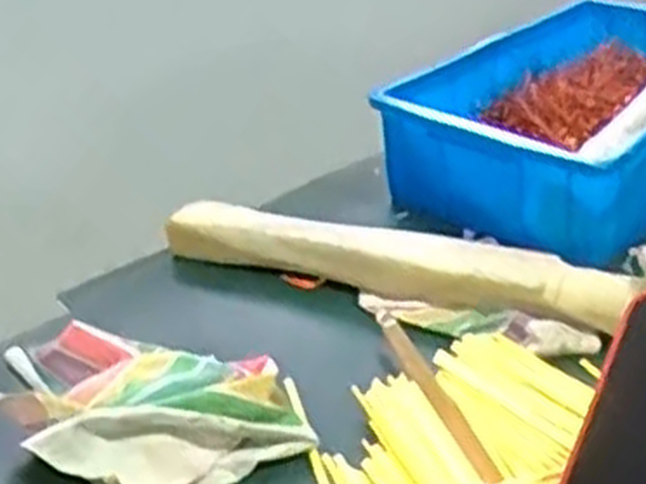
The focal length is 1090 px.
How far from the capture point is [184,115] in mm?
1462

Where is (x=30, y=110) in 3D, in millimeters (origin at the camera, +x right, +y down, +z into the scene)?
(-361, -163, 1359)

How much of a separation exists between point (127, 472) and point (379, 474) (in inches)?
4.86

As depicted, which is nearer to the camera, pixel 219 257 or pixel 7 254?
pixel 219 257

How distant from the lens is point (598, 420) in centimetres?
44.9

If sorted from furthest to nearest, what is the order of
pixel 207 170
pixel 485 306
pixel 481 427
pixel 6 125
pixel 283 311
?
pixel 207 170, pixel 6 125, pixel 283 311, pixel 485 306, pixel 481 427

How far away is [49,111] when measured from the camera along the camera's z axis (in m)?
1.372

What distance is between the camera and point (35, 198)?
1.428 meters

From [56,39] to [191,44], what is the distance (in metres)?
0.179

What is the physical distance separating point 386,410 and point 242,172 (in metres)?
0.965

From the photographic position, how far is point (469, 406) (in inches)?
22.51

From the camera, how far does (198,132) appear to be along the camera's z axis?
4.857ft

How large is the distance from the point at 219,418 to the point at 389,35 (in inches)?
41.31

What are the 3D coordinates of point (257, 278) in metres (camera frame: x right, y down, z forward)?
(-0.044, 0.025, 0.742)

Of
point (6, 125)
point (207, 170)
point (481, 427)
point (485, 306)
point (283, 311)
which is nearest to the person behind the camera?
point (481, 427)

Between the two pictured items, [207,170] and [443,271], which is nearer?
[443,271]

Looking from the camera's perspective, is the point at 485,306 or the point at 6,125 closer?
the point at 485,306

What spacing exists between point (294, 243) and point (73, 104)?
2.474 ft

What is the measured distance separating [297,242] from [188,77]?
2.538 ft

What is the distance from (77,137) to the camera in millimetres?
1412

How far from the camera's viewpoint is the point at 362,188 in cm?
88.8

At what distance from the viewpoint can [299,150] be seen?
1.537 meters

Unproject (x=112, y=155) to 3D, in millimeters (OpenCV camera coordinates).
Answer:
(-279, -115, 1453)
